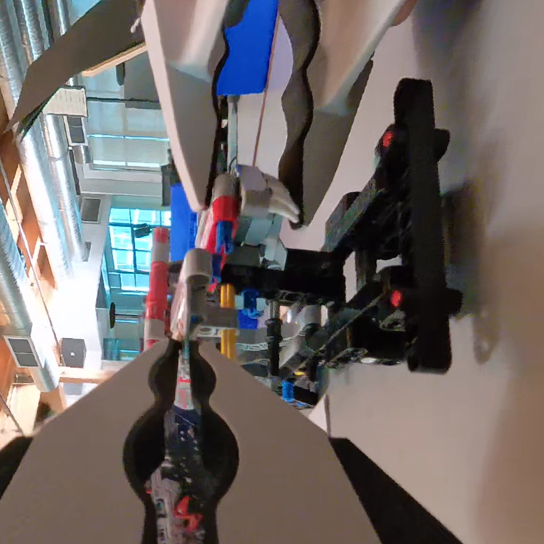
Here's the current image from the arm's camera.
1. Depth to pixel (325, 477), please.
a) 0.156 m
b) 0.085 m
b
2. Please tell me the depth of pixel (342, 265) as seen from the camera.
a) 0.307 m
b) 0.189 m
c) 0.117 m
b
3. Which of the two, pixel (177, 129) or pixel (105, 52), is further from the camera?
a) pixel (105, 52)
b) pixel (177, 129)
a
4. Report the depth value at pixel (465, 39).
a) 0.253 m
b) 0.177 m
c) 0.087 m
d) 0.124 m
b
